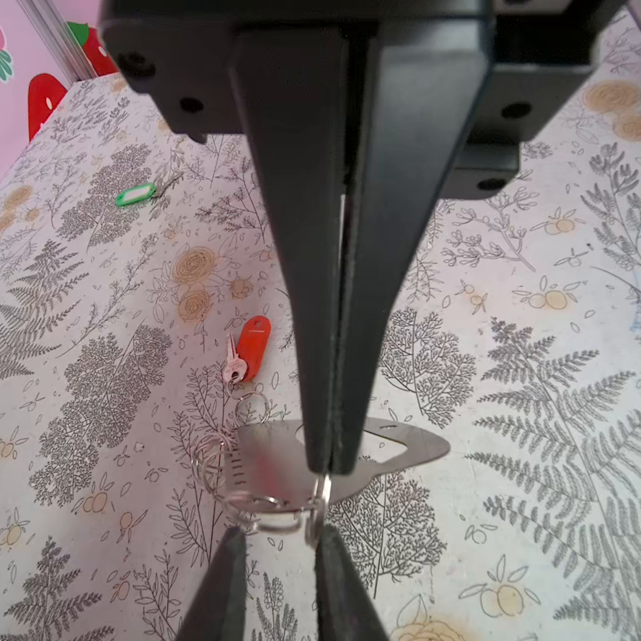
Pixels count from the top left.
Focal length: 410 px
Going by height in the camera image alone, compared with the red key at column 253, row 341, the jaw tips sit lower.
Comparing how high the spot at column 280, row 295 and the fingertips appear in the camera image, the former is higher.
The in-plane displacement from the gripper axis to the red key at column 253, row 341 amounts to 1.8 centimeters left and 5.9 centimeters down.
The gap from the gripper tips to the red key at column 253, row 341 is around 19.9 centimeters.
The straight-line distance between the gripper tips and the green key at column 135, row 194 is 40.3 centimeters.
